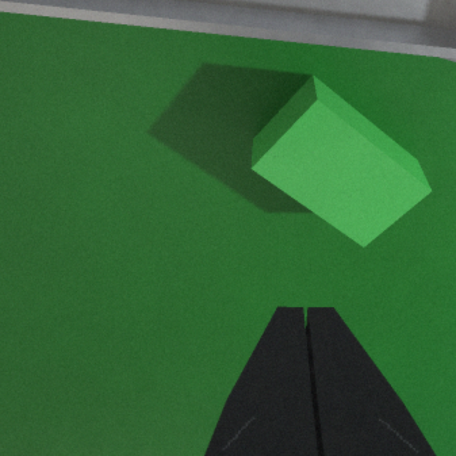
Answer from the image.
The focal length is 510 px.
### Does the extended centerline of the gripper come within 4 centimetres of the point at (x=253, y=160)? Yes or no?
yes

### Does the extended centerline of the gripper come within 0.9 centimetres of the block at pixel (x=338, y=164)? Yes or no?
no

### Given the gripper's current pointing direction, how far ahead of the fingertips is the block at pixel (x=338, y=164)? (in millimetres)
51 millimetres

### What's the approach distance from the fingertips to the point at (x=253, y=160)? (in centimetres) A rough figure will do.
6 centimetres

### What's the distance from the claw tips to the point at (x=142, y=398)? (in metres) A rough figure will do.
0.16 metres

